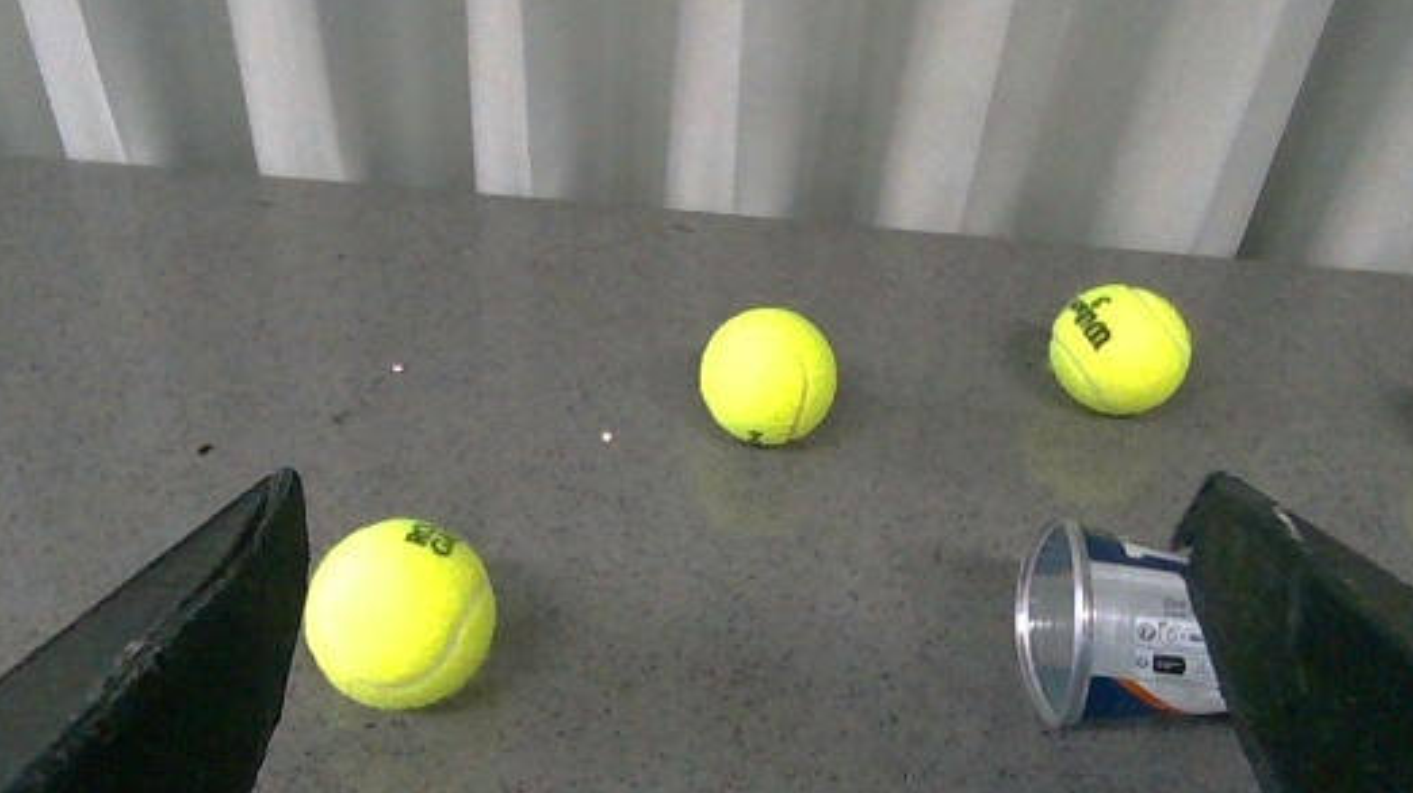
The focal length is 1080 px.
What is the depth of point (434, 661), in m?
0.375
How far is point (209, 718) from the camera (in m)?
0.081
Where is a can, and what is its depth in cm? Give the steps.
Pixel: (1108, 629)
Endpoints: (1108, 535), (1124, 716)
Size in pixels = √((1124 - 1108)² + (716 - 535)²) = 182 px
True size ≈ 6.2 cm
Distance = focal length · true size / size in pixels = 1080 · 6.2 / 182 = 36.8 cm
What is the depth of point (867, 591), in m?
0.460
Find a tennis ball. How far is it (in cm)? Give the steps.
Pixel: (399, 602)
Endpoints: (400, 520), (400, 707)
Size in pixels = 707 - 520 = 187 px
True size ≈ 6.4 cm
Distance = focal length · true size / size in pixels = 1080 · 6.4 / 187 = 37.0 cm
